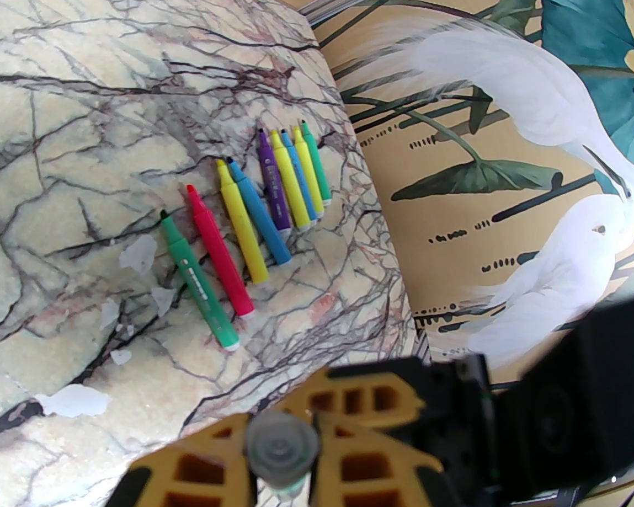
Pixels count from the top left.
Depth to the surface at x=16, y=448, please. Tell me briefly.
The depth of the surface at x=16, y=448 is 12.7 centimeters.
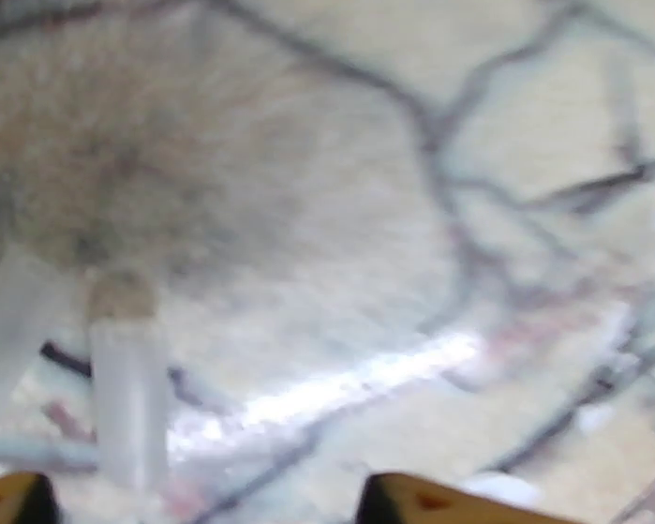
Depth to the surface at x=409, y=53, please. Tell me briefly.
The depth of the surface at x=409, y=53 is 12.8 centimeters.
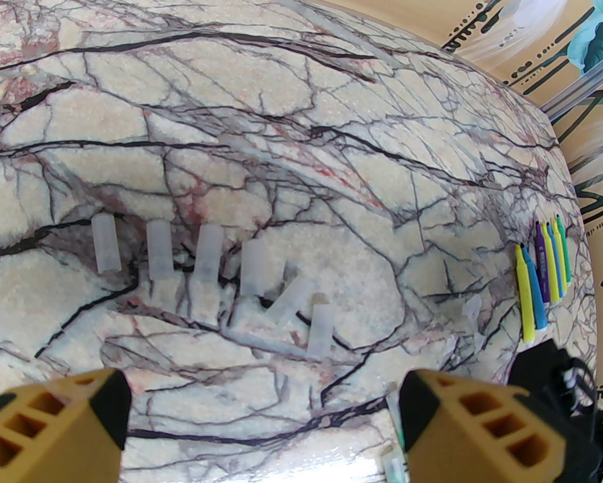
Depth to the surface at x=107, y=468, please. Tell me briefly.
The depth of the surface at x=107, y=468 is 6.6 centimeters.
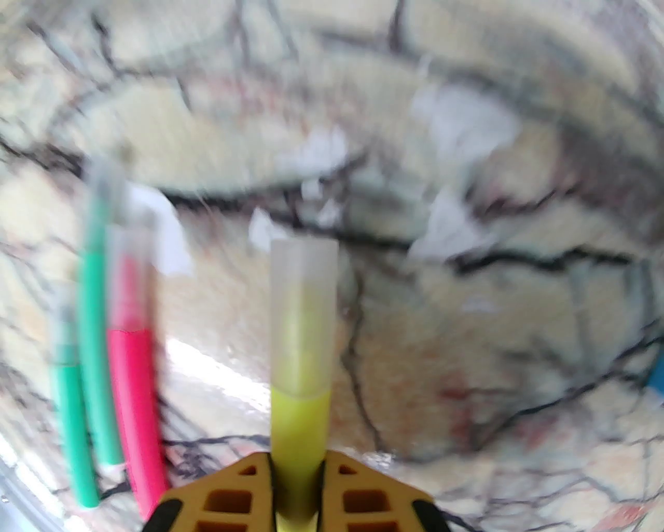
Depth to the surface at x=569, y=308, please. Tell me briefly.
The depth of the surface at x=569, y=308 is 8.9 centimeters.
